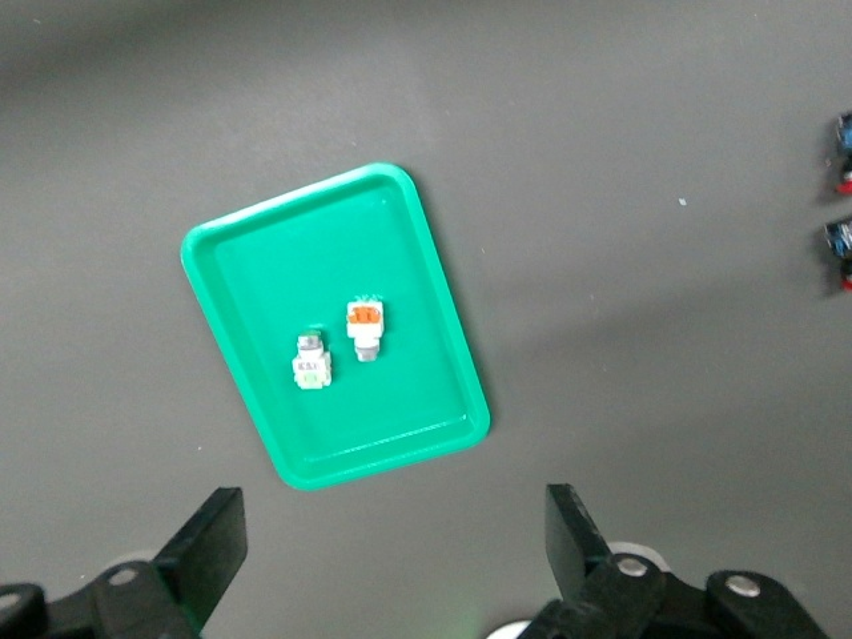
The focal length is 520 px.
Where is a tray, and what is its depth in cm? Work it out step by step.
Position in the image: (276, 266)
Edge pixels: (289, 194), (380, 470)
Apparent size = √((380 − 289)² + (470 − 194)²) = 291 px
Actual size ≈ 32.9 cm
Depth = focal length × actual size ÷ apparent size = 520 × 32.9 ÷ 291 = 58.8 cm
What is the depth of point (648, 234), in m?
0.549
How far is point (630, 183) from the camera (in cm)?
53.5
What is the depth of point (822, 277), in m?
0.554
